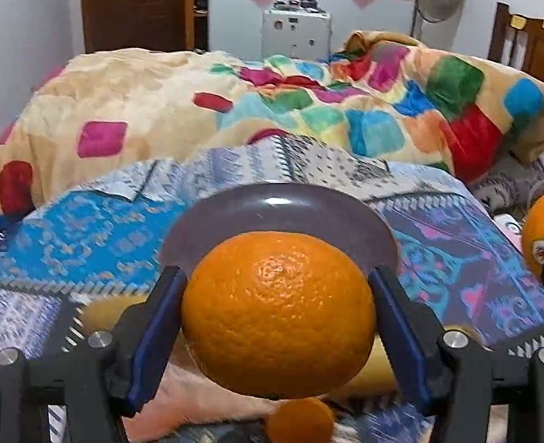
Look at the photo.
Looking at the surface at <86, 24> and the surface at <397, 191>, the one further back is the surface at <86, 24>.
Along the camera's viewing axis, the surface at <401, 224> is 33.1 centimetres out.
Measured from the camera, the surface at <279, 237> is 10.7 centimetres away.
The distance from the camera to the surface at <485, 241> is 30.6 centimetres.
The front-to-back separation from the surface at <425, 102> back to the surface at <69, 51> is 137.8 centimetres.
